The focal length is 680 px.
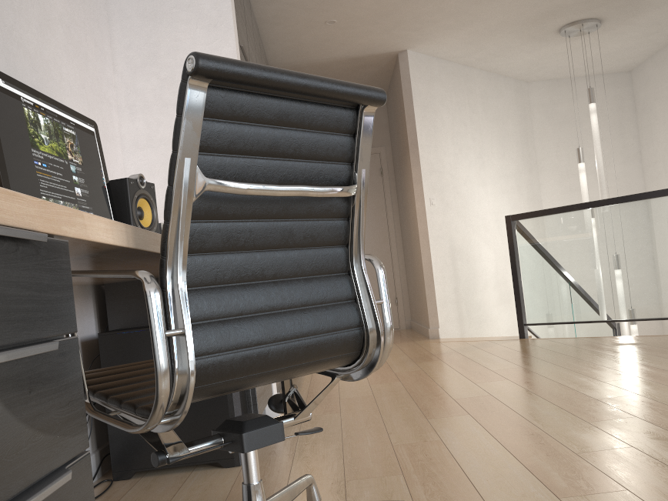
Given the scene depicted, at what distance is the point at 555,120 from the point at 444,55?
204 centimetres

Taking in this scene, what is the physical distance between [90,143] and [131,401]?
1.42m

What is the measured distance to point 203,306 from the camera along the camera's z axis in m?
1.18

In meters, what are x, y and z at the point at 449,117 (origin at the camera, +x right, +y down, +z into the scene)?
(1.15, -1.32, 6.76)

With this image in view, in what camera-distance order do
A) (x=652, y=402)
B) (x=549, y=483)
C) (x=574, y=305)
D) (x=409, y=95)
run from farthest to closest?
(x=409, y=95), (x=574, y=305), (x=652, y=402), (x=549, y=483)

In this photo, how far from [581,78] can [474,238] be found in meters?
2.68

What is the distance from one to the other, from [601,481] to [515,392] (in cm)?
140

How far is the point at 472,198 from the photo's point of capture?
690cm

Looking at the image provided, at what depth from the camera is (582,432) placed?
7.63 feet

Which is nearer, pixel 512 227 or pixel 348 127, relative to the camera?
pixel 348 127

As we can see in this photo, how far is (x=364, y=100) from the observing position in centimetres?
135

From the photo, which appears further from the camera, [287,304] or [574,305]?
[574,305]

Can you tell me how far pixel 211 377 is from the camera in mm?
1175

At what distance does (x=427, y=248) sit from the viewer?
6316 millimetres

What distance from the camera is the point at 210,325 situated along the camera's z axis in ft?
3.88

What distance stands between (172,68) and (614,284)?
3.43 metres

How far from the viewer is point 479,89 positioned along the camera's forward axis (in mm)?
7210

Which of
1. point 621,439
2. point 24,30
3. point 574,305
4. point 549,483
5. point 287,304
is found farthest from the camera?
point 574,305

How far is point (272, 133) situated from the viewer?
1.25 m

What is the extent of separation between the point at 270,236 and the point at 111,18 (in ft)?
8.29

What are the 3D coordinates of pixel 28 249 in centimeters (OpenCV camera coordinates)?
(-35, 0, 79)

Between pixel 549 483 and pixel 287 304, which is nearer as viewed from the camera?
pixel 287 304

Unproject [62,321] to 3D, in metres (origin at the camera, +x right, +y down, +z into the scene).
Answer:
(-0.34, 0.09, 0.86)
